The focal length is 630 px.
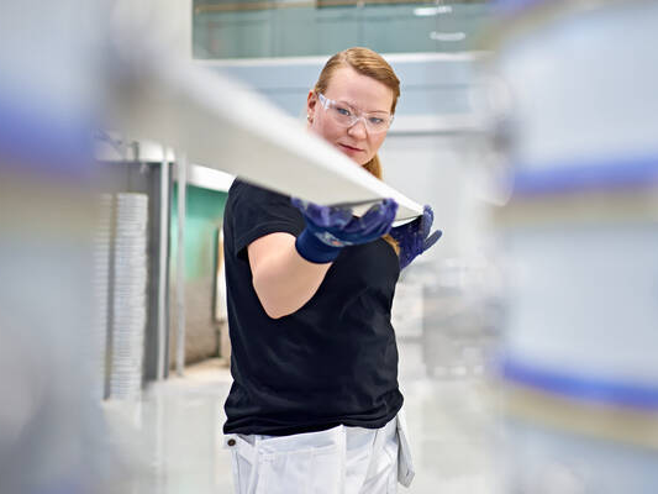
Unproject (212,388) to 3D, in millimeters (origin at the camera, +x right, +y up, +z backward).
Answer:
(-1005, -1223, -5407)

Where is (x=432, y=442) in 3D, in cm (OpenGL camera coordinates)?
(65, -122, -392)

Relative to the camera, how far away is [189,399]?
4973 mm

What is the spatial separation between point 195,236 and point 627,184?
5.80m

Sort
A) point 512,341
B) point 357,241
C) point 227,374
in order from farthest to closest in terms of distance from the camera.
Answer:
1. point 227,374
2. point 512,341
3. point 357,241

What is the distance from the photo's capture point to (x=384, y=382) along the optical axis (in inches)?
42.0

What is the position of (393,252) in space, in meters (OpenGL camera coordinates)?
(0.12, -0.01, -1.13)

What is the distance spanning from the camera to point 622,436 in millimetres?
1071

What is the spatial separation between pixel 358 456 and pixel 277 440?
5.8 inches

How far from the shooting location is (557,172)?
1.13 metres

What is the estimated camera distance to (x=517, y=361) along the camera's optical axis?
4.09 ft

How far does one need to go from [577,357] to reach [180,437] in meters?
3.22

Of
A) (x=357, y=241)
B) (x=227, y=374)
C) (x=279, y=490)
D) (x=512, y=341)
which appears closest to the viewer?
(x=357, y=241)

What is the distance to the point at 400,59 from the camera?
6.40m

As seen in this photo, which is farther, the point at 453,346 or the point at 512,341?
the point at 453,346

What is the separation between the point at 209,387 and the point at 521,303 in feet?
14.9

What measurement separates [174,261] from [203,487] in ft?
9.49

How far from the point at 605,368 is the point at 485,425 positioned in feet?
11.4

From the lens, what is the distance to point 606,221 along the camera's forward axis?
3.51 ft

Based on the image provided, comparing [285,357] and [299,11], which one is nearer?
[285,357]

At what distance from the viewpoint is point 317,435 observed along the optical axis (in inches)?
38.1

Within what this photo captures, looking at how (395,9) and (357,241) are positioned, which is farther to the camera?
(395,9)

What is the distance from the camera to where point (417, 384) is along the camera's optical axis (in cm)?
583
